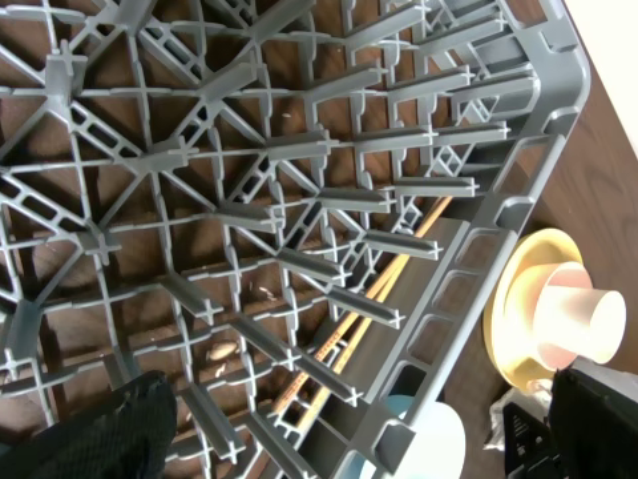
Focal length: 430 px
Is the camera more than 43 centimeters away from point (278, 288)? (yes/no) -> No.
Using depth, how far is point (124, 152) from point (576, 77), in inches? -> Roughly 13.6 inches.
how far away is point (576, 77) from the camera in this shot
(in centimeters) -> Roughly 34.0 centimeters.
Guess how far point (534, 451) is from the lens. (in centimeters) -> Roughly 39.7 centimeters.
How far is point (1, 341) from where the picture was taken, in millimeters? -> Roughly 236 millimeters.
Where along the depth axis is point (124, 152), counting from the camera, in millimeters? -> Roughly 257 millimeters.
